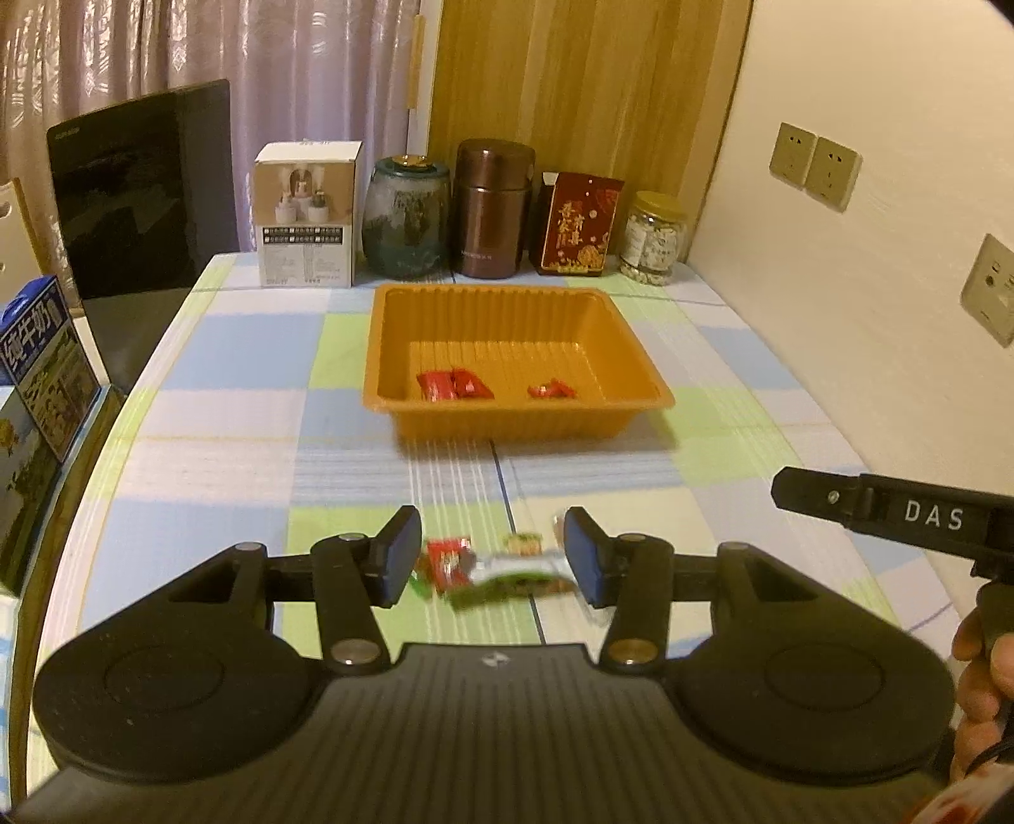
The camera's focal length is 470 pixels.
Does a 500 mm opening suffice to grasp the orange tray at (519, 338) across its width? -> Yes.
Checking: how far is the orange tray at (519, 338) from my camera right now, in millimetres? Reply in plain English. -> The orange tray at (519, 338) has a depth from the camera of 560 mm.
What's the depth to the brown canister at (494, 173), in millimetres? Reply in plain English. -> The distance between the camera and the brown canister at (494, 173) comes out to 586 mm.
